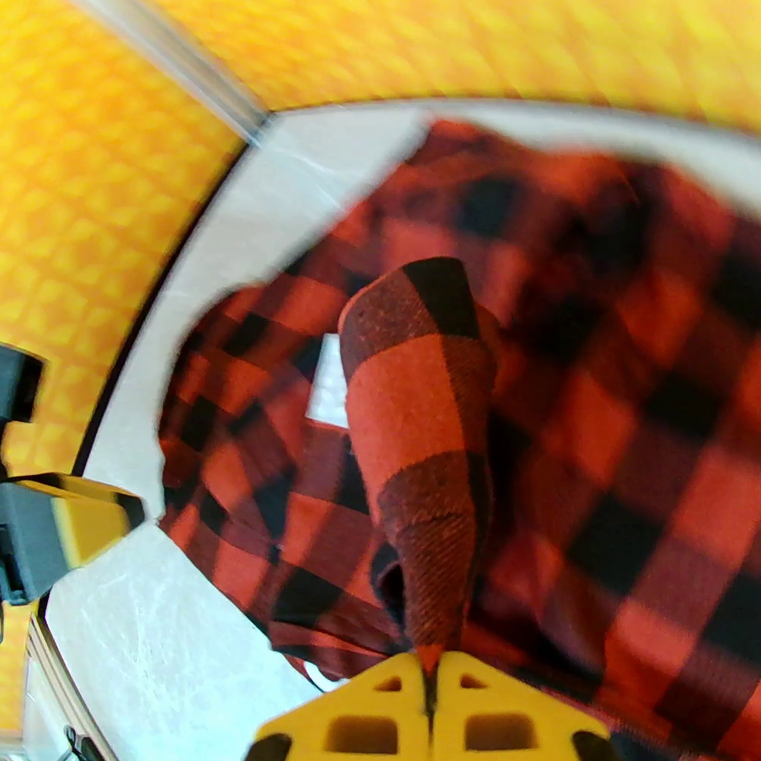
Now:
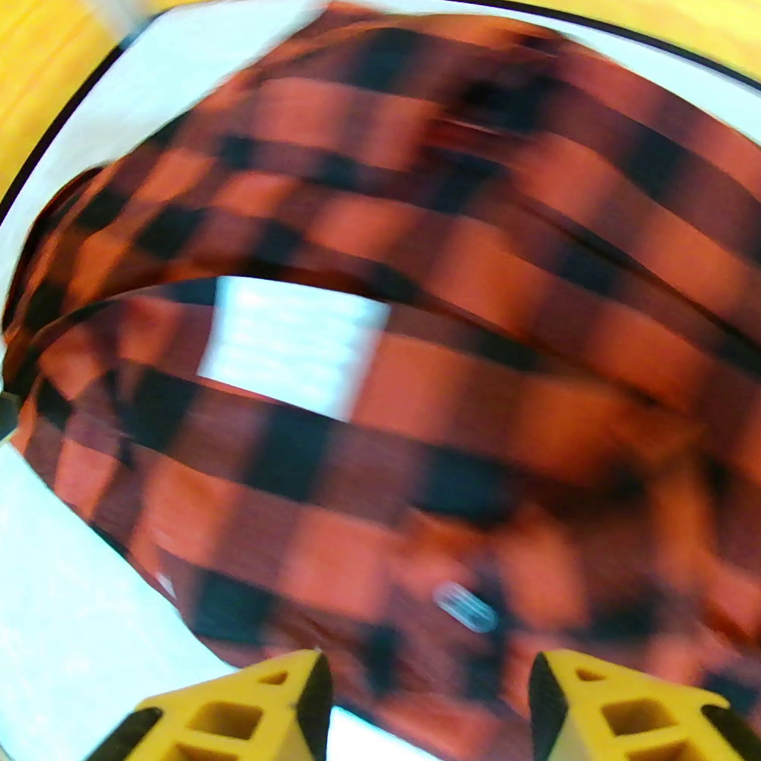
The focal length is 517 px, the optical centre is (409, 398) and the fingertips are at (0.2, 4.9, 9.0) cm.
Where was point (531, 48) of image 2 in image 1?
[623, 186]
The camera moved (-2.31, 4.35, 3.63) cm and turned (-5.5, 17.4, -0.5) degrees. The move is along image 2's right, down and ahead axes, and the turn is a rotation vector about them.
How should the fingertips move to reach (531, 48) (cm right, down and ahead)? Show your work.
Same point in image 1: (623, 186)
Lens distortion: too large to triangulate
Depth ≈ 21.0 cm
Right of the camera ≈ 6.2 cm
Down from the camera ≈ -18.0 cm
From the fingertips = (right, down, depth) − fingertips = (6.2, -18.0, 21.0) − (0.2, 4.9, 9.0) = (6.0, -22.9, 12.0) cm
Would closing now pinch that exact spot? no
